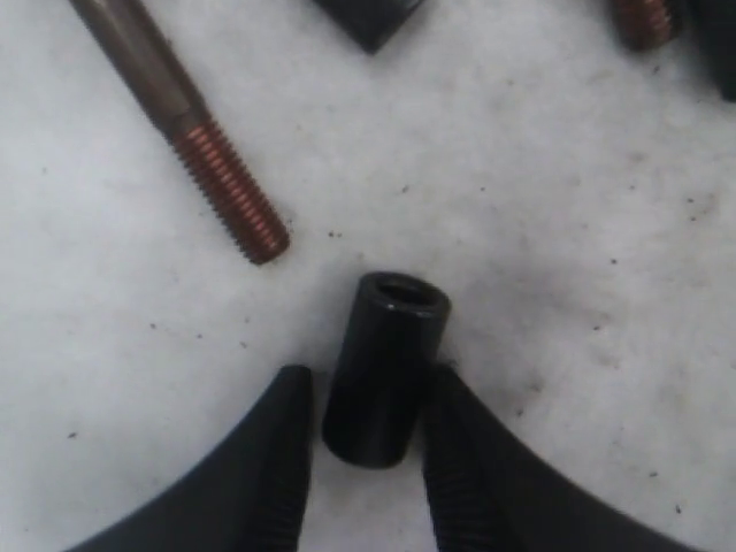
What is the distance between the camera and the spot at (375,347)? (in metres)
Somewhere near 0.100 m.
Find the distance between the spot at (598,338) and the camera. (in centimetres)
Roughly 11.4 cm.
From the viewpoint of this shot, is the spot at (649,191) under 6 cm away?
no
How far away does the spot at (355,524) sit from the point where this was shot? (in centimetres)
Roughly 13.1 cm.
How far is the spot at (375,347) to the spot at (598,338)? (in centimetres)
4.7 cm
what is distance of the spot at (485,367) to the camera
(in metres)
The camera is 0.116 m from the spot at (485,367).
